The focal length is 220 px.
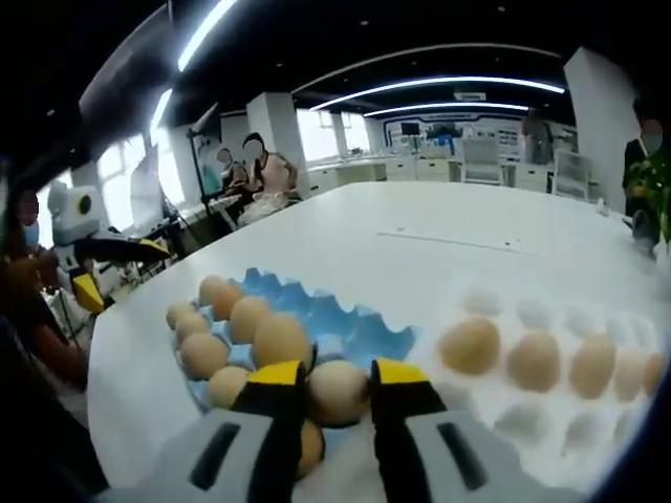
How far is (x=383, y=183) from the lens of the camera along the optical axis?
0.928 metres

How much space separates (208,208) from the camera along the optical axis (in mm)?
1566

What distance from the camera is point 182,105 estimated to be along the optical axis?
2.431 meters

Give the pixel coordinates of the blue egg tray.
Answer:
(346, 327)

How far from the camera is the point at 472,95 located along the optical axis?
3742 millimetres

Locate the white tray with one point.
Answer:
(524, 419)

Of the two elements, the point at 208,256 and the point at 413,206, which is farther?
the point at 413,206

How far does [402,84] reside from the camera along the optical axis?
3476 millimetres

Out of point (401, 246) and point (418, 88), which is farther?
point (418, 88)

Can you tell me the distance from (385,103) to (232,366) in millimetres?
6946

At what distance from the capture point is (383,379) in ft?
0.274

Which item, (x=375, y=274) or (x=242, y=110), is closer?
(x=375, y=274)

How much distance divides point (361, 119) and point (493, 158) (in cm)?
536.4

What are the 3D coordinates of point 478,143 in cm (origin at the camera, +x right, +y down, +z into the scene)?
(140.8, -116.9, 165.3)

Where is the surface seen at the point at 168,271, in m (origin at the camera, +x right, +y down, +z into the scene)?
(-0.442, 0.033, 0.446)

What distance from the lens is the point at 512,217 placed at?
0.376 m

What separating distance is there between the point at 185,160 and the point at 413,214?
4599 millimetres

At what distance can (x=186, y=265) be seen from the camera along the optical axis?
45.6cm

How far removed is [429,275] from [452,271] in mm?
32
